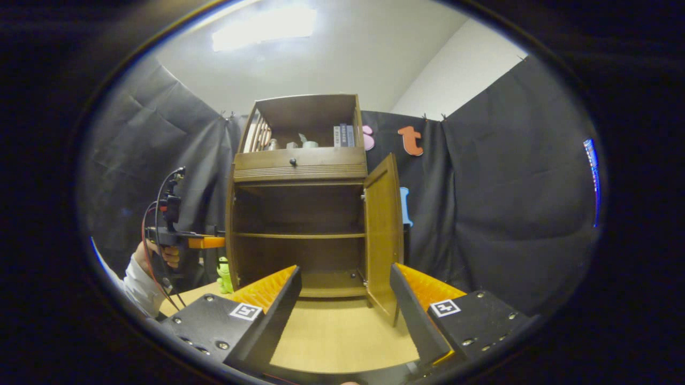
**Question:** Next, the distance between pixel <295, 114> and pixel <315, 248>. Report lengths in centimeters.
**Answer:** 96.6 cm

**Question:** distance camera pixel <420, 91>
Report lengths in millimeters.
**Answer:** 1651 mm

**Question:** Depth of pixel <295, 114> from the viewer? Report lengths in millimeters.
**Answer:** 941 mm

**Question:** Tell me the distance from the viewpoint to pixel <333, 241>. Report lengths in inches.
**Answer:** 39.7 in

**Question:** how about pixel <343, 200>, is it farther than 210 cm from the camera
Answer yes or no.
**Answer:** No

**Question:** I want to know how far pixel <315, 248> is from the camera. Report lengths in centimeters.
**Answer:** 100.2 cm

